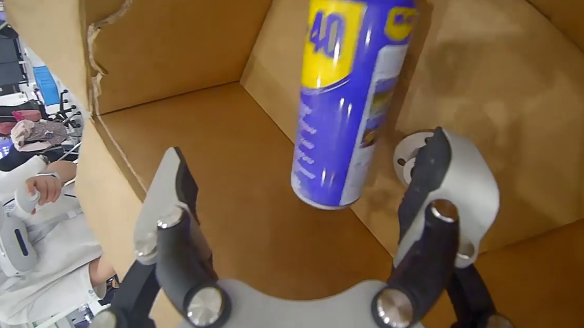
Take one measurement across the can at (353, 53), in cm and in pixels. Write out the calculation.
Actual span: about 5.8 cm
Opposite edges: (306, 38), (400, 69)
Span in pixels = sqrt((400 - 306)^2 + (69 - 38)^2) = 99 px
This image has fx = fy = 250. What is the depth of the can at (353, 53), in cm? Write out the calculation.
Distance from the camera = focal length * actual span / span in pixels = 250 * 5.8 / 99 = 14.6 cm
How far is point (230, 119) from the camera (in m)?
0.26
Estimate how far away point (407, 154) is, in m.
0.20
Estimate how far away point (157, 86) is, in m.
0.22
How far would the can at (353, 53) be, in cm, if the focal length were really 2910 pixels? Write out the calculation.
Distance from the camera = focal length * actual span / span in pixels = 2910 * 5.8 / 99 = 170.5 cm
